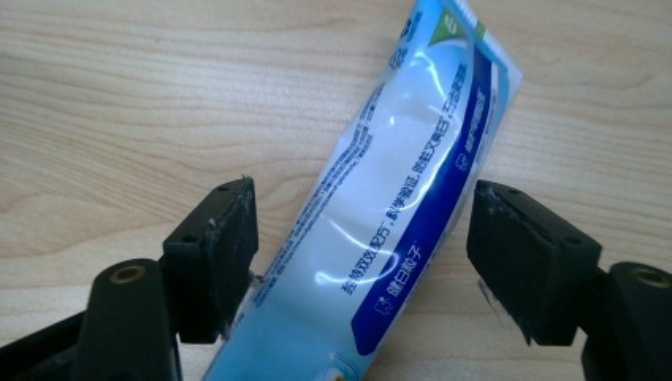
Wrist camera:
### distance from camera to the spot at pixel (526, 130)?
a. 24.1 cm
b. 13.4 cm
b

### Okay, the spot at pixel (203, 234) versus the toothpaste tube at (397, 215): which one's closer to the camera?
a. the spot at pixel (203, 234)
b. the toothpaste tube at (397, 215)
a

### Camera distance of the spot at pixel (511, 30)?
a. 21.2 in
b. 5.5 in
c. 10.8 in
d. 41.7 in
b

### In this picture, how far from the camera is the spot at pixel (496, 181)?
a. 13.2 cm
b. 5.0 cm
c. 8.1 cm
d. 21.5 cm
a

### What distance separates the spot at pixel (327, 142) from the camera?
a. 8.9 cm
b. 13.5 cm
b

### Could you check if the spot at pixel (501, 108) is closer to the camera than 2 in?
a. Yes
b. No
b

